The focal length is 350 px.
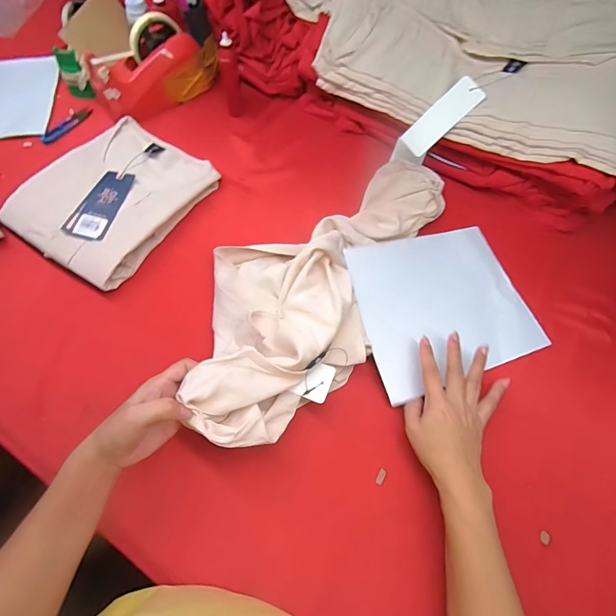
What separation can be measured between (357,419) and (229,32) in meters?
0.66

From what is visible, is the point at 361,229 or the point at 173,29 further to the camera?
the point at 173,29

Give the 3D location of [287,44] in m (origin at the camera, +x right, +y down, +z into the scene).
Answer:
(-0.035, -0.444, 0.587)

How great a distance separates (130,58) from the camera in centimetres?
57.8

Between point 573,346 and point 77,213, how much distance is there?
2.321ft

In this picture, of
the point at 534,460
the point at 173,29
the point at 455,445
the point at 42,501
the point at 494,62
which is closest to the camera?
the point at 42,501

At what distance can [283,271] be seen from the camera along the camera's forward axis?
16.95 inches

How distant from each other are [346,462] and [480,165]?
498 mm

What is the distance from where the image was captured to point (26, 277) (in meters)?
0.46

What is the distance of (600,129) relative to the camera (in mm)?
457

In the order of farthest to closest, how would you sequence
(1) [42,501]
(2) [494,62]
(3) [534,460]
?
(2) [494,62], (3) [534,460], (1) [42,501]

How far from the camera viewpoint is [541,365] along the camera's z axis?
1.536 feet

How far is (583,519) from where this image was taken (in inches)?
15.22

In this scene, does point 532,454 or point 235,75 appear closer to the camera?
point 532,454

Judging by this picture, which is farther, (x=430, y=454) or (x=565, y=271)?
(x=565, y=271)

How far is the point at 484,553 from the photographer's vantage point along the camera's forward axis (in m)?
0.32

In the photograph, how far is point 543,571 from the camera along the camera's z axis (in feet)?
1.23

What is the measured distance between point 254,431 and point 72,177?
451 millimetres

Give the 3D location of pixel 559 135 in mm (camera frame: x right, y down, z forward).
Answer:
(342, -234, 473)

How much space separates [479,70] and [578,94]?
0.456 ft

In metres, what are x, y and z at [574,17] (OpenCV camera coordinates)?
(0.379, -0.414, 0.496)

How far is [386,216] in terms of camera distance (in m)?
0.51

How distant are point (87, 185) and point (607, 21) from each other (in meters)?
0.77
